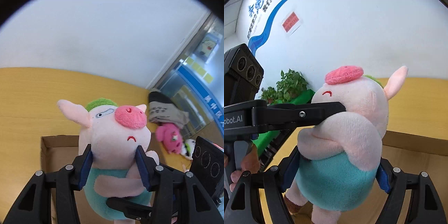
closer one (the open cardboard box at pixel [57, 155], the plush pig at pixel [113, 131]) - The plush pig
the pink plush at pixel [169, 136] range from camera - 51.6 cm
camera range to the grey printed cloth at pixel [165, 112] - 60.8 cm
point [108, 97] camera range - 61.1 cm
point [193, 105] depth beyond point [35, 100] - 32.9 cm
